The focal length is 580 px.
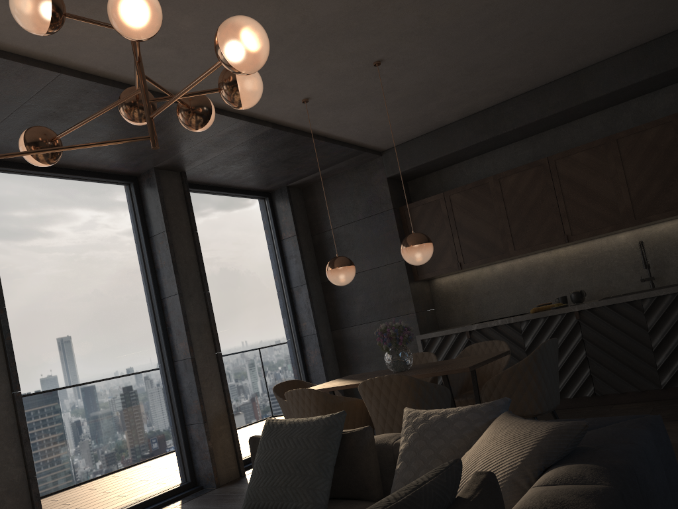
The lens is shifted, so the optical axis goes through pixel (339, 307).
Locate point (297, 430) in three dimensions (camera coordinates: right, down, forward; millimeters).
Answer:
(-199, 589, 2817)

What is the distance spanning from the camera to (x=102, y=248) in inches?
204

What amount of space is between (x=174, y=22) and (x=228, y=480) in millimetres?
3871

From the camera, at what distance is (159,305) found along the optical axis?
549 cm

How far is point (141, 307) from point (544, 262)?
161 inches

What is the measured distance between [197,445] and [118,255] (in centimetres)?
188

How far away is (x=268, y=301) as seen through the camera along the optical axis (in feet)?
22.3

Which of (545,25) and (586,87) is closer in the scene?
(545,25)

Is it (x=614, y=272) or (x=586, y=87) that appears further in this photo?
(x=614, y=272)

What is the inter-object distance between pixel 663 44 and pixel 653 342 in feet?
8.34

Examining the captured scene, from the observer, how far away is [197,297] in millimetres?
5588

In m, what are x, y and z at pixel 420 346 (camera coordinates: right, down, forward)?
(0.89, 0.42, 6.39)

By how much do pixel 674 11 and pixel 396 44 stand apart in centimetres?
228

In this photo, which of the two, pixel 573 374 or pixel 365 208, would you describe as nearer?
pixel 573 374

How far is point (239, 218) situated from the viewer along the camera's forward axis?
666cm

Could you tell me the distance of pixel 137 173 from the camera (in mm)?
5519

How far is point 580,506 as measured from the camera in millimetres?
1481

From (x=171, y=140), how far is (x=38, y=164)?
2.20m

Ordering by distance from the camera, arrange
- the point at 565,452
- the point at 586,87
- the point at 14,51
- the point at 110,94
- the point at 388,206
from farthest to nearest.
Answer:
1. the point at 388,206
2. the point at 586,87
3. the point at 110,94
4. the point at 14,51
5. the point at 565,452

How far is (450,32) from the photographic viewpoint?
4.11m

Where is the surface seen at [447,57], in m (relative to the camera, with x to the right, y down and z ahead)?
(0.84, -1.93, 4.52)

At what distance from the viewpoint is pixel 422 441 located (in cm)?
247

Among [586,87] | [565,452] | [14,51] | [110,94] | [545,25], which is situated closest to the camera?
[565,452]
